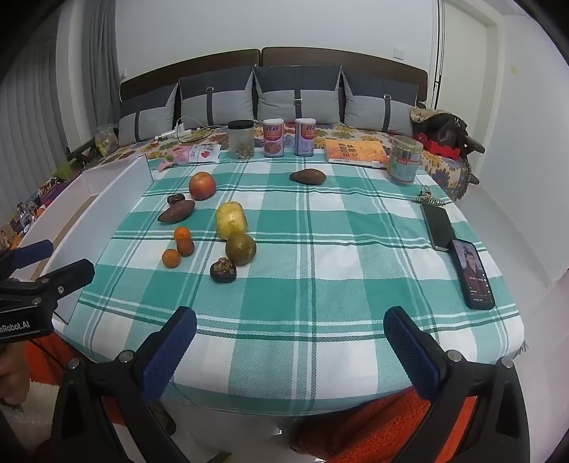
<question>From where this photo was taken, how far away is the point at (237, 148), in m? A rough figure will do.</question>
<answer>Somewhere near 0.66 m.</answer>
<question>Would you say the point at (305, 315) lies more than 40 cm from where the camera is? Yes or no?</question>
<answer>no</answer>
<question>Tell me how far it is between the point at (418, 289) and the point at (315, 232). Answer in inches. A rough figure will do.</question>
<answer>About 8 in, straight-line.</answer>
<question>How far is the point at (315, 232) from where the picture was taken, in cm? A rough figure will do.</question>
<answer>Roughly 41 cm from the viewpoint.</answer>
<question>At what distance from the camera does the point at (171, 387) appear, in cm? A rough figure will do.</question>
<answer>It's 21 cm away.</answer>
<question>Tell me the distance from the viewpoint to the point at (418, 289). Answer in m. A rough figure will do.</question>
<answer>I'd say 0.30 m.</answer>
